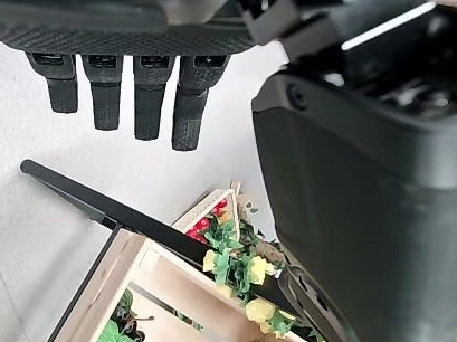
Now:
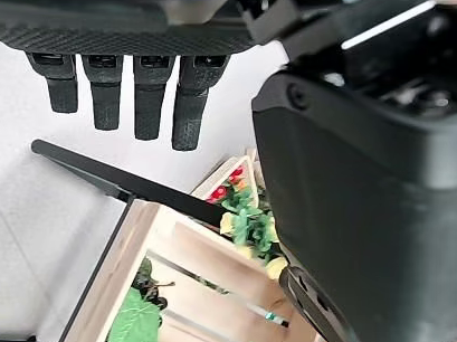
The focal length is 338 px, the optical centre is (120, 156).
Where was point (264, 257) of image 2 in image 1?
[243, 297]
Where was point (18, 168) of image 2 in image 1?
[5, 186]
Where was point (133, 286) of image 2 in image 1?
[112, 319]
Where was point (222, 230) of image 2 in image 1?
[205, 268]
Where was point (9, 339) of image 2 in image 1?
out of view
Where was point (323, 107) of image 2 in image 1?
on the gripper
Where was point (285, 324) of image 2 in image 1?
out of view
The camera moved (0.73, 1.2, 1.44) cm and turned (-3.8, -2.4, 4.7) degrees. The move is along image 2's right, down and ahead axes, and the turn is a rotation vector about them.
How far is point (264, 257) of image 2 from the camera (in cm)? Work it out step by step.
Match in image 1: (243, 297)
Lens distortion: small
Without the rotation = (243, 297) rotated by (3.8, 2.4, -4.7) degrees = (266, 263)
Disparity in y = 263 - 257 = 6 px, too small to triangulate
Estimated depth ~ 39.3 cm
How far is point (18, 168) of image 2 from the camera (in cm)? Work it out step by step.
Match in image 1: (5, 186)
Lens distortion: small
Without the rotation = (5, 186) rotated by (3.8, 2.4, -4.7) degrees = (23, 172)
Disparity in x = 23 - 18 = 5 px, too small to triangulate
Estimated depth ~ 72.2 cm
